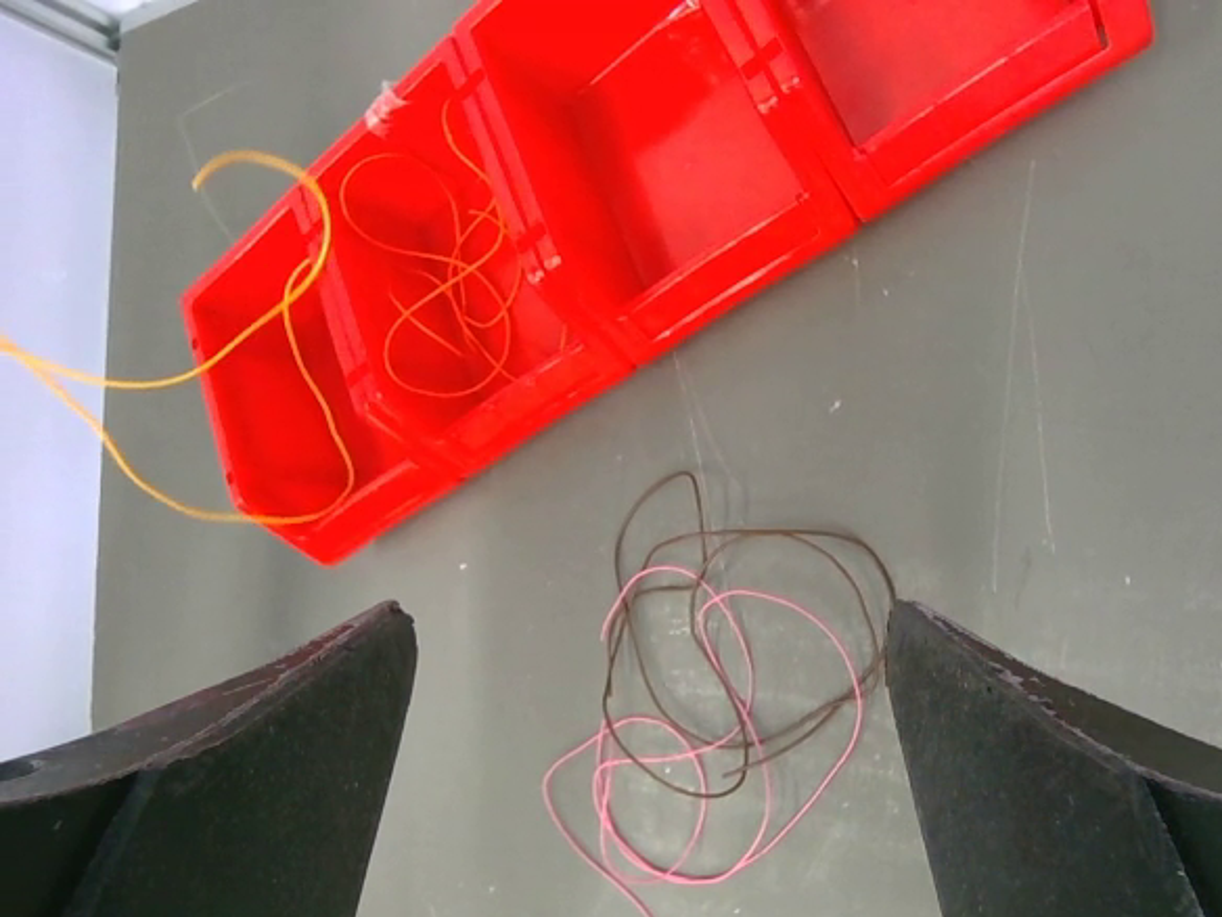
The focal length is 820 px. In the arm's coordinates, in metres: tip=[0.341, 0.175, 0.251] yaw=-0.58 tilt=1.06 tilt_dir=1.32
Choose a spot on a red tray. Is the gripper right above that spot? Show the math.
Red tray: at (900, 88)
Going straight down, the gripper lands at: (924, 602)
Error right in the picture ~ -0.001 m
Error up in the picture ~ 0.228 m
Picture right, in the arm's axes = (cos(yaw), sin(yaw)) = (cos(-0.58), sin(-0.58)) = (0.836, -0.548)
Picture up, in the arm's axes = (-sin(yaw), cos(yaw)) = (0.548, 0.836)
Move = error right * picture right + error up * picture up = -0.001 * (0.836, -0.548) + 0.228 * (0.548, 0.836) = (0.124, 0.191) m
Goal = tip + move = (0.341, 0.175) + (0.124, 0.191) = (0.465, 0.366) m
Distance to move = sqrt(0.124**2 + 0.191**2) = 0.228 m
Lined up (within 0.02 m)? 0.228 >= 0.02, so no
